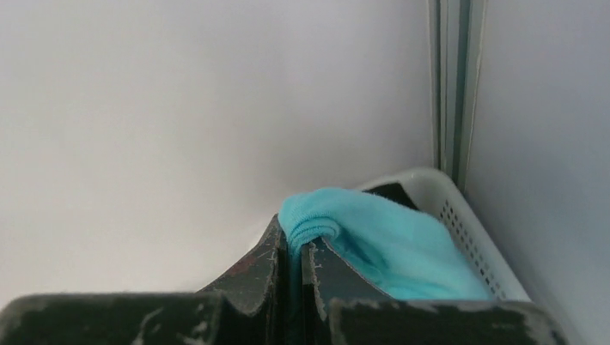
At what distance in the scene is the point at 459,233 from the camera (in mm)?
429

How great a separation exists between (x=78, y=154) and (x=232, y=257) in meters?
0.267

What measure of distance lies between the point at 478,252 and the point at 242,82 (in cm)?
30.2

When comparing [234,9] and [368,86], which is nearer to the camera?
[234,9]

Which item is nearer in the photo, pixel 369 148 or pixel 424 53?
pixel 424 53

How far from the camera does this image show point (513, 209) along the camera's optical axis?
36.5 cm

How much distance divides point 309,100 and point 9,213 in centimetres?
30.2

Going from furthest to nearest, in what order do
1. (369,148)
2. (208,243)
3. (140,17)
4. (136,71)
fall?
1. (208,243)
2. (369,148)
3. (136,71)
4. (140,17)

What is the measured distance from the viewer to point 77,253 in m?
0.426

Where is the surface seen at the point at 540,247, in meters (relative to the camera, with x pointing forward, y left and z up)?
(0.340, -0.218, -0.070)

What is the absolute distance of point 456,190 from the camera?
0.427 m

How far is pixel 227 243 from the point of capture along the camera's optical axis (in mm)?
495

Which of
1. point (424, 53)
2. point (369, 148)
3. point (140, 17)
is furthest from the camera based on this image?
point (369, 148)

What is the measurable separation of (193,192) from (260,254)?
316mm

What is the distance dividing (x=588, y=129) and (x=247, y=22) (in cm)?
23.3

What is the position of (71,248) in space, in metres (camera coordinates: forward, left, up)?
(0.416, 0.262, -0.086)

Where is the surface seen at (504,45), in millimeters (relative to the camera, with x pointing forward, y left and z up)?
(269, -147, 94)

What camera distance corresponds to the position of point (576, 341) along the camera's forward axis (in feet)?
1.119

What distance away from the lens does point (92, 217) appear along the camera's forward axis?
38.5 centimetres

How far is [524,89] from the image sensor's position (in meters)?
0.267

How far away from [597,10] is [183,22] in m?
0.242

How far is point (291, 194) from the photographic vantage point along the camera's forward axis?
1.468ft

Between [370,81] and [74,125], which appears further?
[370,81]
